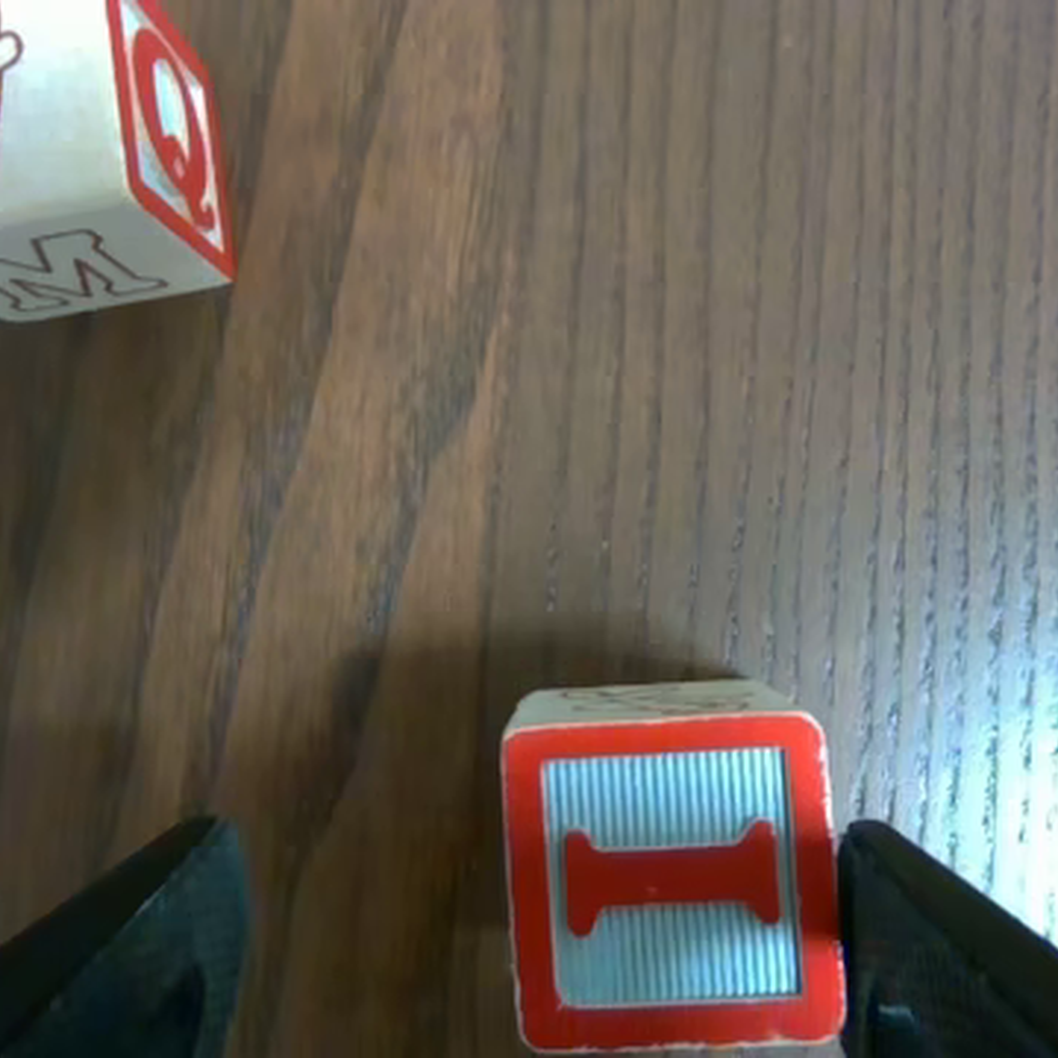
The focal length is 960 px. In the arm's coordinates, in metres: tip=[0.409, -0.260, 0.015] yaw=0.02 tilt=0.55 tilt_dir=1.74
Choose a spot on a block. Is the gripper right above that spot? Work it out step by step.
Block: at (674, 912)
Where the gripper would land: (518, 867)
Error right in the picture ≈ 0.015 m
Error up in the picture ≈ -0.001 m
Picture right, in the arm's axes = (cos(yaw), sin(yaw)) = (cos(0.02), sin(0.02)) = (1.000, 0.020)
Picture up, in the arm's axes = (-sin(yaw), cos(yaw)) = (-0.020, 1.000)
Move = error right · picture right + error up · picture up = 0.015 · (1.000, 0.020) + (-0.001) · (-0.020, 1.000) = (0.015, -0.001) m
Target = tip + move = (0.409, -0.260) + (0.015, -0.001) = (0.424, -0.261) m
Length of the move = √(0.015² + (-0.001)²) = 0.015 m
Lined up (within 0.02 m)? 0.015 < 0.02, so yes
